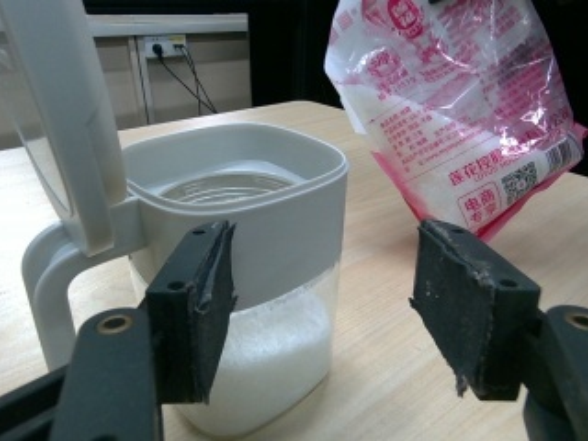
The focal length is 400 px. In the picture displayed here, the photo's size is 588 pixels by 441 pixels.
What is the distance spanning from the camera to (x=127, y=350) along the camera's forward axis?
61 mm

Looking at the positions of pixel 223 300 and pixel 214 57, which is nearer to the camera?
pixel 223 300

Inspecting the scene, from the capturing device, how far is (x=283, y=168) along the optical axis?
17.0 cm

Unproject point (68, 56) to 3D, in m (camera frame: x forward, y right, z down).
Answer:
(0.068, -0.039, -0.028)

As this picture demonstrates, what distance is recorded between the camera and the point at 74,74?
0.070 meters

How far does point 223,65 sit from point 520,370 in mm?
1813

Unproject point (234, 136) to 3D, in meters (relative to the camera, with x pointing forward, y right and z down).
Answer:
(0.173, -0.026, -0.036)

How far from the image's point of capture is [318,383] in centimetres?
17.5

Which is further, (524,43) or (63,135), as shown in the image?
(524,43)

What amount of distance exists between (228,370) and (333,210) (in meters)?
0.068

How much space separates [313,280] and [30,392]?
0.300 feet

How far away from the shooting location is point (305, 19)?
1.280 metres

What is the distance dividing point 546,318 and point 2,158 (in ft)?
1.718

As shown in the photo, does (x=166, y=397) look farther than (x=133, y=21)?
No

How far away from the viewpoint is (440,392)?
0.581 ft

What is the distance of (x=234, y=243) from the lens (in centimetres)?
11.4

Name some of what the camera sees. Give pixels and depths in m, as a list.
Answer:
- bag (456, 101): 0.254 m
- container (272, 239): 0.119 m

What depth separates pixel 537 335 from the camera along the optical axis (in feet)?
0.228
